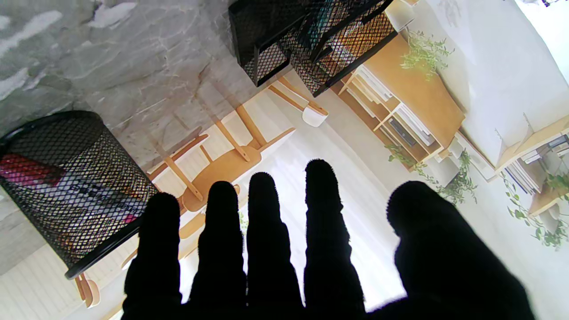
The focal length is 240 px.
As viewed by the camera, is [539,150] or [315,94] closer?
[315,94]

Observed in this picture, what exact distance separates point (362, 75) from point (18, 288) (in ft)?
2.562

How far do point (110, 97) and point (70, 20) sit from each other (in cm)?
8.3

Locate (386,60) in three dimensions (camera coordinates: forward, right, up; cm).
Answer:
(58.8, 26.3, 24.7)

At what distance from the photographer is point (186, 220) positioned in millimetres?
455

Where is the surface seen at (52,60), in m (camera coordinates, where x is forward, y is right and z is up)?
(0.130, -0.123, 0.056)

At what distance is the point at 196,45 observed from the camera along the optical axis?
8.35 inches

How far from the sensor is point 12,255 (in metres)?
0.357

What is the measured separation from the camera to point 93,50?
144mm

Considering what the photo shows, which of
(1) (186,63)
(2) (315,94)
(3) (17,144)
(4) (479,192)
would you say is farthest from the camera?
(4) (479,192)

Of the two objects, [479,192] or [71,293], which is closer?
[71,293]

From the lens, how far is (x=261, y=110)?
0.518 m

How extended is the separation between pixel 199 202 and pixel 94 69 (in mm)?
334

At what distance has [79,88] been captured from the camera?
0.163 meters

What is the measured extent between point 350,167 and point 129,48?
0.427 meters

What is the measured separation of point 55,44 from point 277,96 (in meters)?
0.432

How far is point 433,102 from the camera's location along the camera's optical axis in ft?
1.889

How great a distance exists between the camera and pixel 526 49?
63.2 cm

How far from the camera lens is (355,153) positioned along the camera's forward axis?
50.7cm

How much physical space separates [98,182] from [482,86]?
2.708 feet

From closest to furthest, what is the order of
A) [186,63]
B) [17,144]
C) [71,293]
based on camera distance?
[17,144] < [186,63] < [71,293]

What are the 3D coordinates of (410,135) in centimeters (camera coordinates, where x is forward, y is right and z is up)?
(53.3, 29.0, 5.7)

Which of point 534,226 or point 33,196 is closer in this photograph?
point 33,196
